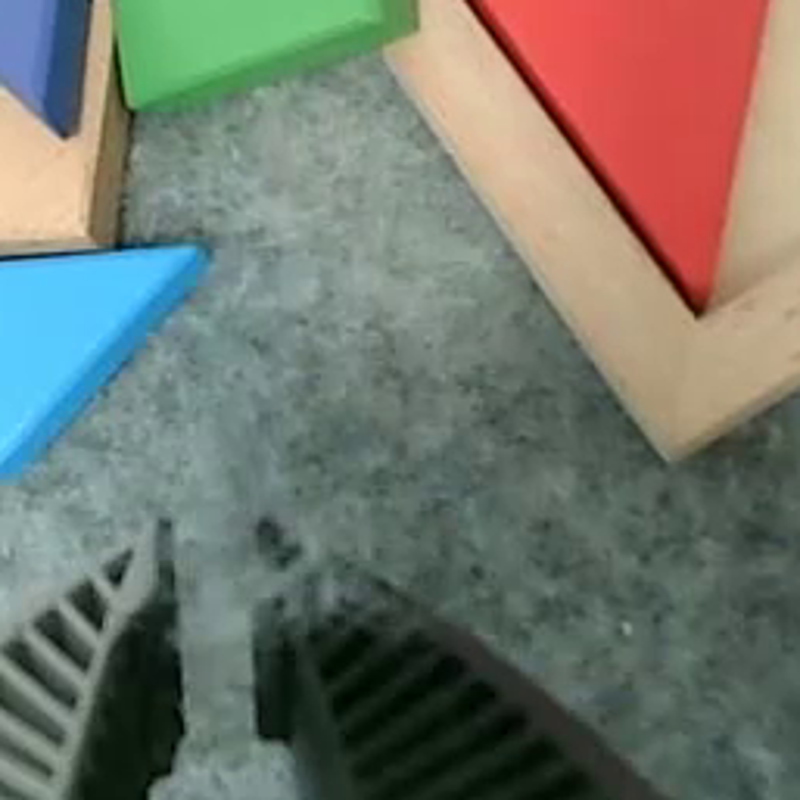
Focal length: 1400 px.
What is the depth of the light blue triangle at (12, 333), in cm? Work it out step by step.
Real size ≈ 2.3 cm
Endpoints: (6, 260), (25, 465)
Size in pixels = √((25 − 6)² + (465 − 260)²) = 206 px
Depth = focal length × real size / size in pixels = 1400 × 2.3 / 206 = 15.6 cm
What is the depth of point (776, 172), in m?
0.15
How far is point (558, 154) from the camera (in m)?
0.15
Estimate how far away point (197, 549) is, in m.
0.16
